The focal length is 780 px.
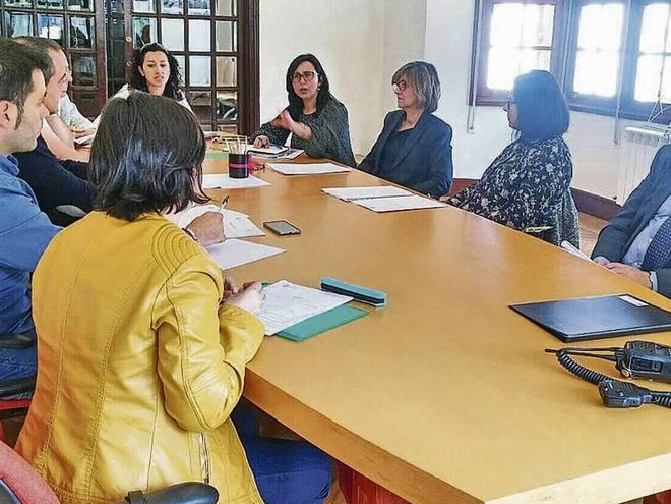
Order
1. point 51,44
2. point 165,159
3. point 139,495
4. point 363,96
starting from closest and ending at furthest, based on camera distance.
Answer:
point 139,495 → point 165,159 → point 51,44 → point 363,96

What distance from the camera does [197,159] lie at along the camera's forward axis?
1.42 m

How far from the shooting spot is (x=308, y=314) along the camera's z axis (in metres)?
1.61

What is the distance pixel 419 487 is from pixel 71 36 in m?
5.83

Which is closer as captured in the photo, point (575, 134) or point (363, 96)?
point (575, 134)

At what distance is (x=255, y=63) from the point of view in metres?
6.84

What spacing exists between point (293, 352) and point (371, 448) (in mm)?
353

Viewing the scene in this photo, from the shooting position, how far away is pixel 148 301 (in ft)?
3.94

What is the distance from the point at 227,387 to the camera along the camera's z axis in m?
1.25

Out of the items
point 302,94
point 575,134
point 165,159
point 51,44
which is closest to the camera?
point 165,159

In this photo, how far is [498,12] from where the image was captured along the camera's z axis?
6.32m

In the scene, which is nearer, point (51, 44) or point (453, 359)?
point (453, 359)

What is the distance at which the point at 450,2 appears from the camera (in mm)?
6288

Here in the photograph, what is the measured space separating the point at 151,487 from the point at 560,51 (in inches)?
231

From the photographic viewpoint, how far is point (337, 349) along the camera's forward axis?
4.75 feet

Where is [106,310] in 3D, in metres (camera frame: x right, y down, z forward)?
(-0.36, 0.09, 1.23)

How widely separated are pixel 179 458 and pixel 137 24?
5817 millimetres

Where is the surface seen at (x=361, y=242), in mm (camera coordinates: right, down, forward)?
(74, -26, 2225)

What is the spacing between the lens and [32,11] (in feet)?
19.4

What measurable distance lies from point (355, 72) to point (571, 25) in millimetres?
1998

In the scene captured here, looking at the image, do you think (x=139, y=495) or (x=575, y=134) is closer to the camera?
(x=139, y=495)

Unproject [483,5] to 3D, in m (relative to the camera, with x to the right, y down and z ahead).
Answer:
(1.20, -1.99, 6.29)

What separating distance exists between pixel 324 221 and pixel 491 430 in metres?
1.42
